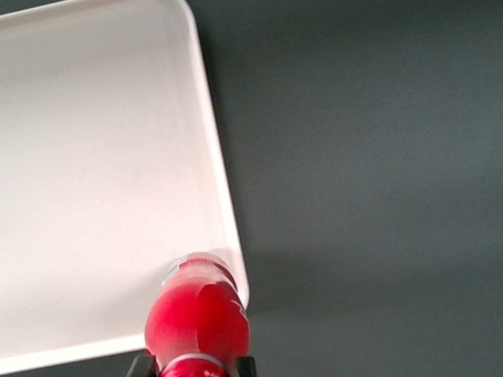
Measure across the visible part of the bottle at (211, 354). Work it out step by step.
True size ≈ 3.8 cm
Opposite edges: (153, 354), (245, 354)
Size in the image = 245 − 153 = 92 px
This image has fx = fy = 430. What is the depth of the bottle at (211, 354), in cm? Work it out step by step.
Distance from the camera = focal length × true size ÷ size in the image = 430 × 3.8 ÷ 92 = 17.8 cm
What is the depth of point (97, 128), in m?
0.320
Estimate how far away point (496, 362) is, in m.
0.339
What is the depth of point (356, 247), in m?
0.329
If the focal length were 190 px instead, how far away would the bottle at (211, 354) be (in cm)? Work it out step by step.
Distance from the camera = focal length × true size ÷ size in the image = 190 × 3.8 ÷ 92 = 7.8 cm
